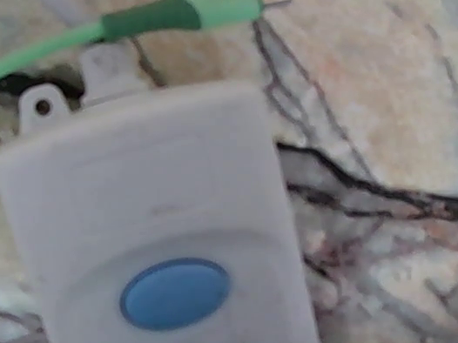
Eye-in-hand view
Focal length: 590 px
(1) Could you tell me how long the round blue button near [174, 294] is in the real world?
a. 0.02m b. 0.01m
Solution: a
